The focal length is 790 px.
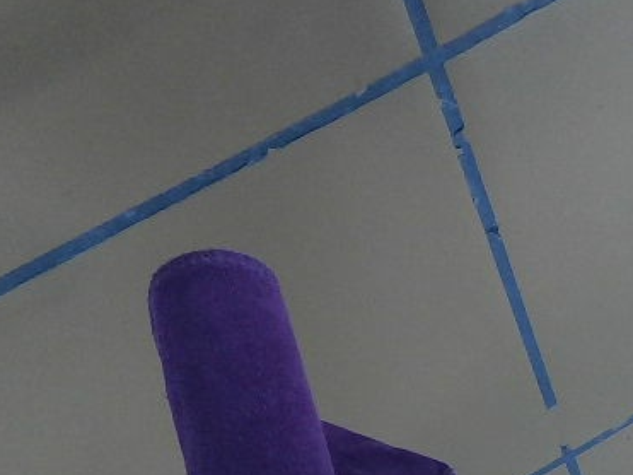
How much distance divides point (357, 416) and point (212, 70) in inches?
10.70

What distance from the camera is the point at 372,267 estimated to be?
506 millimetres

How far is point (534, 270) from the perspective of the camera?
547 millimetres

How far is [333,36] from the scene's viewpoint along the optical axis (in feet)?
1.40

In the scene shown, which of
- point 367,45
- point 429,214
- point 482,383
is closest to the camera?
point 367,45

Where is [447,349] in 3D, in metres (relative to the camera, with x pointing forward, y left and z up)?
(0.559, -0.094, -0.080)

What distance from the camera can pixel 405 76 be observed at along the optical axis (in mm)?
447

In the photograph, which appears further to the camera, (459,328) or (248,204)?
(459,328)

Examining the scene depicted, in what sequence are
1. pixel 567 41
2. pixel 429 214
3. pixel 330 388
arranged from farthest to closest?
1. pixel 330 388
2. pixel 429 214
3. pixel 567 41

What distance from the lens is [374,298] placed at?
1.699 feet

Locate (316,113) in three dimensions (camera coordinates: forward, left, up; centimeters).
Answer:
(44.3, -0.1, 6.7)

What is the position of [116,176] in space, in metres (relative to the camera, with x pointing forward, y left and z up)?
(0.429, 0.102, 0.031)

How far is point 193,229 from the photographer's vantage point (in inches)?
17.96

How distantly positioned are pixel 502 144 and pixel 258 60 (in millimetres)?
162

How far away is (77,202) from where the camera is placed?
0.43 meters

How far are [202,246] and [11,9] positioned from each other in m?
0.15

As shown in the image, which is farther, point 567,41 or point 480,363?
point 480,363

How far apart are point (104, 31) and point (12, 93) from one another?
0.170 ft

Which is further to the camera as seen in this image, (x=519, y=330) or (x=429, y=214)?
(x=519, y=330)

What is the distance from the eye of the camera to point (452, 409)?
1.945 ft

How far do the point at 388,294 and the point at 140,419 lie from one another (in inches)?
6.93

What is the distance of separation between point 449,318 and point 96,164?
0.838ft

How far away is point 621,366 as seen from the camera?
62.7cm
